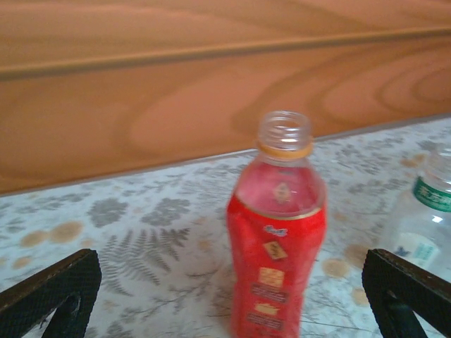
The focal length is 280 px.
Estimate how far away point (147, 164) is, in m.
0.536
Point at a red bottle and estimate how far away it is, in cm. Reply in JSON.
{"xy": [276, 210], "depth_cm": 15.3}
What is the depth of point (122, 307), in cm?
28.7
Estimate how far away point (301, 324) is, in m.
0.268
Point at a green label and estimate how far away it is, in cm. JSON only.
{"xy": [437, 200], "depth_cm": 22.8}
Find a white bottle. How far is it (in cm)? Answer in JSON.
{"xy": [417, 230], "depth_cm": 24.3}
